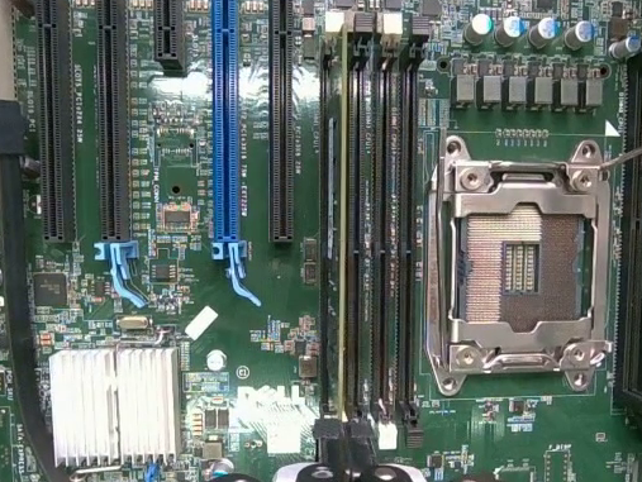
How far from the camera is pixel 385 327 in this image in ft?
0.636

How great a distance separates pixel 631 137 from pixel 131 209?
20.0cm

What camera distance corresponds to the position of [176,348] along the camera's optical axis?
0.187m

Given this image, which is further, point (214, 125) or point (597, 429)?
point (597, 429)

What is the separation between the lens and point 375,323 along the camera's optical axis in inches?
7.62

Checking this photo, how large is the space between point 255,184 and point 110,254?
5.8 centimetres

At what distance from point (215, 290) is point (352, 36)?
10.7cm

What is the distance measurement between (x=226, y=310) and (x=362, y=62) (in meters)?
0.106

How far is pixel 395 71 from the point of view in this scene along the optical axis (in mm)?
192

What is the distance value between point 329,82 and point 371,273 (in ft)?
0.244

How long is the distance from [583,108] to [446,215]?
7.0cm

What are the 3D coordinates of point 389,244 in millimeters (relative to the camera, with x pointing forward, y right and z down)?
(194, 26, 2)

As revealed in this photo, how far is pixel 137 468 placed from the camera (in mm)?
187

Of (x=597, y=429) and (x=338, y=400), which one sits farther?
(x=597, y=429)

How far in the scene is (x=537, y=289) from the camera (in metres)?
0.200

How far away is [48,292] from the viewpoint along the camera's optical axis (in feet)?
0.604

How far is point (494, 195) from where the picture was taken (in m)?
0.194

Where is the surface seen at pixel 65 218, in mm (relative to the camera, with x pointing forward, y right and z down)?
(180, -93, -8)

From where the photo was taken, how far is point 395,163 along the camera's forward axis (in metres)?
0.195

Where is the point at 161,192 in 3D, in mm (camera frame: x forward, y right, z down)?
(188, -60, -18)

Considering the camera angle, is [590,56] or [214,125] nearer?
[214,125]
